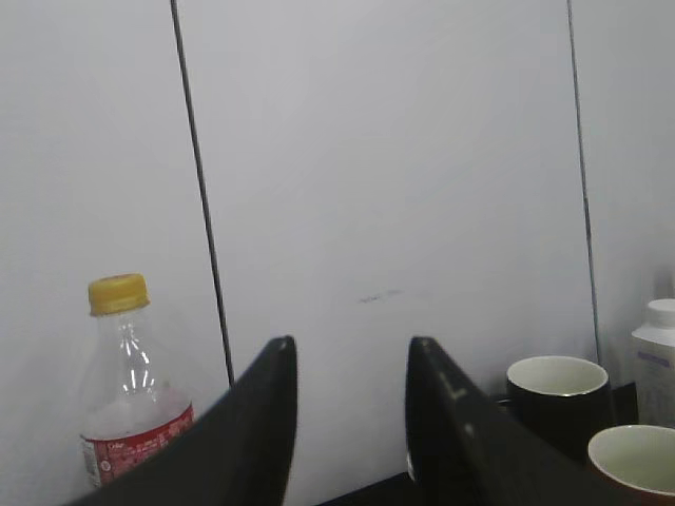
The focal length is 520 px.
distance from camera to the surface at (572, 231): 564 millimetres
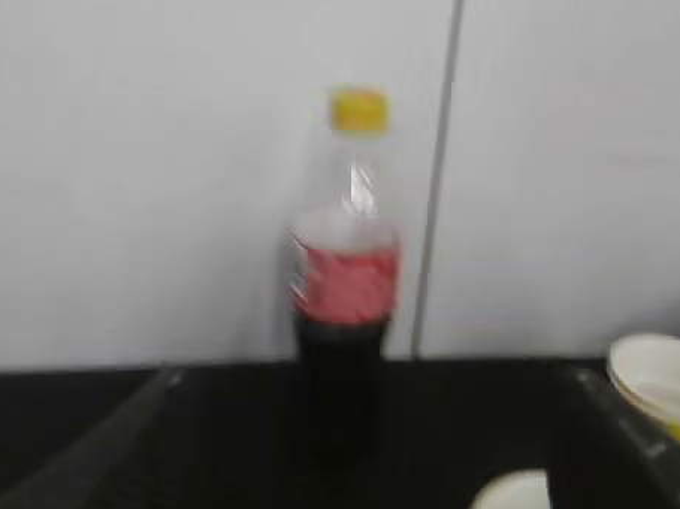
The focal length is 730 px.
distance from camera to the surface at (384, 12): 437 millimetres
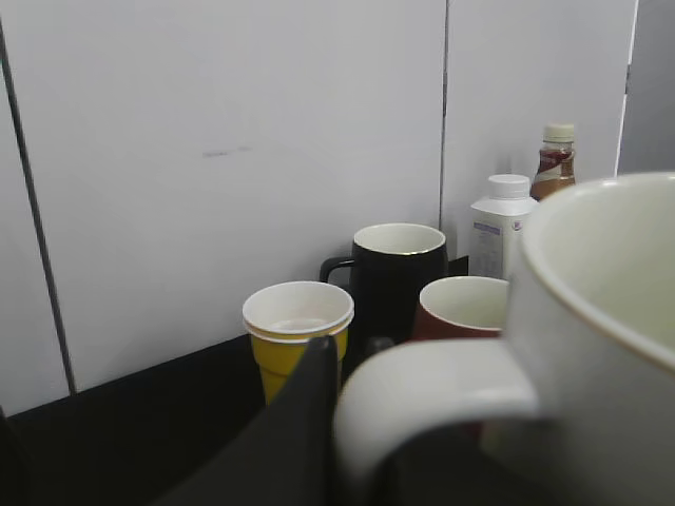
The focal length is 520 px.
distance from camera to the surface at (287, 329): 340 millimetres
